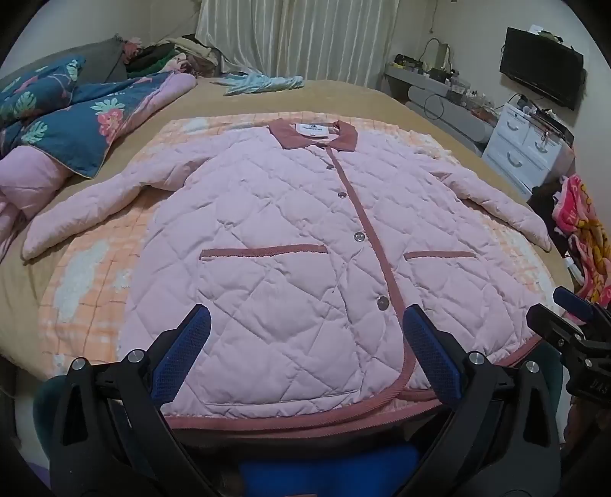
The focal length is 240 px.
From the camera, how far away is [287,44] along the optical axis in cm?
190.0

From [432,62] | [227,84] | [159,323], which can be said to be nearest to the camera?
[159,323]

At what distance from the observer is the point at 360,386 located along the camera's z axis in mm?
180

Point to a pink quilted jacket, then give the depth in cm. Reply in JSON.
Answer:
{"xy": [290, 245], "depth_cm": 26.2}

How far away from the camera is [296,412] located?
0.538ft

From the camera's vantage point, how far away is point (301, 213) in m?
0.316

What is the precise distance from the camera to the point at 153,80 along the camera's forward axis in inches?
32.01

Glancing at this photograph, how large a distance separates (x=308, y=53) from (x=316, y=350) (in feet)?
9.465

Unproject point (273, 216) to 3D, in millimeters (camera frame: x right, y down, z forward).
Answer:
(-42, -35, 304)

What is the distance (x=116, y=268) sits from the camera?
0.241 metres

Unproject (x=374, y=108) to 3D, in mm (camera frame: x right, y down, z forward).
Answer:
(324, -634, 945)

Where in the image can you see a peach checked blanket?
(88, 279)

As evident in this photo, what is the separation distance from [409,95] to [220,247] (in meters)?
2.542

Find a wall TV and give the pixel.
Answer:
[542,65]

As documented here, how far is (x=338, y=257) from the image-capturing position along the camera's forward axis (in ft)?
0.859

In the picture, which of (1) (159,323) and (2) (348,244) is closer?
(1) (159,323)

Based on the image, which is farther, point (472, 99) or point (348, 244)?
point (472, 99)

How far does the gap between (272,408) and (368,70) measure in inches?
123.37

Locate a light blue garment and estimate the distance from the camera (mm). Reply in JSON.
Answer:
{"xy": [264, 82], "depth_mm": 1008}

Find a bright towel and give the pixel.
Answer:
[584,237]

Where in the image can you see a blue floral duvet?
(76,115)

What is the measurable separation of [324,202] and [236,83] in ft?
4.086

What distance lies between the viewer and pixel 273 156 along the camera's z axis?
17.22 inches
